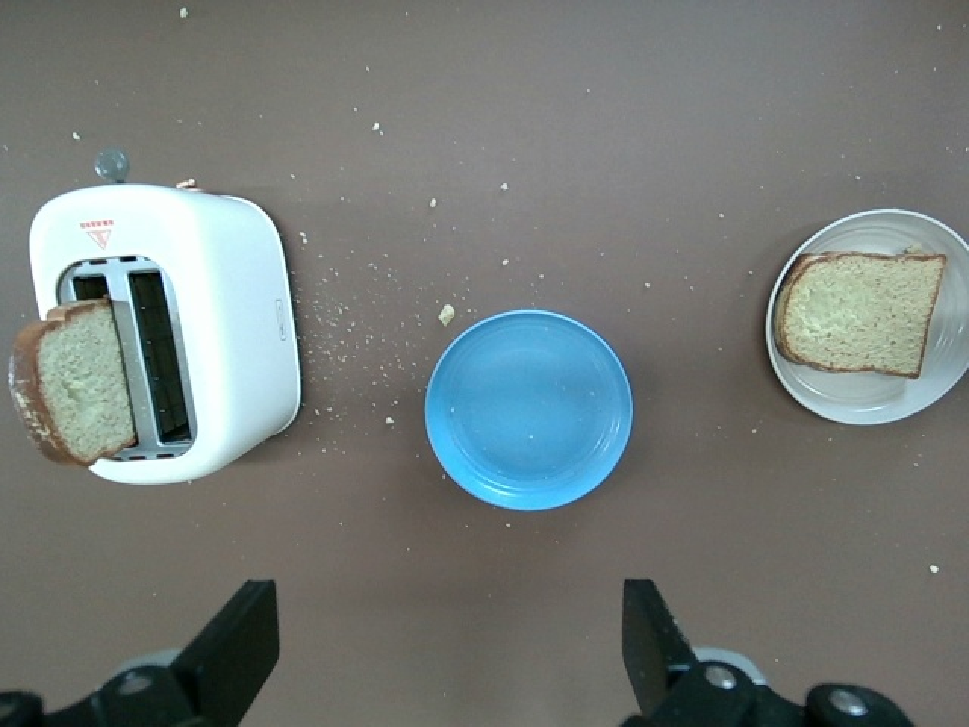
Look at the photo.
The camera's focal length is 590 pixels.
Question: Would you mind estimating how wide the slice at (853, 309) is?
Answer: 14 centimetres

